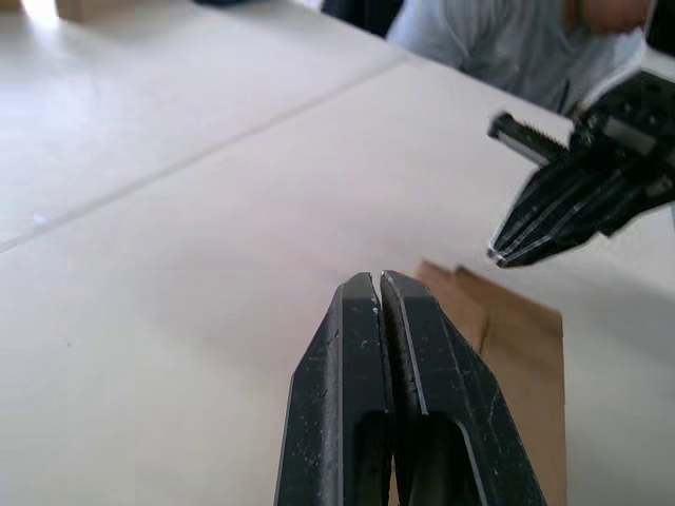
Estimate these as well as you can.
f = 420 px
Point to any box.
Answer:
column 522, row 349
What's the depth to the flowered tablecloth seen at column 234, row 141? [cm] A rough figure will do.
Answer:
I'd need a view that shows the flowered tablecloth, and this one doesn't.
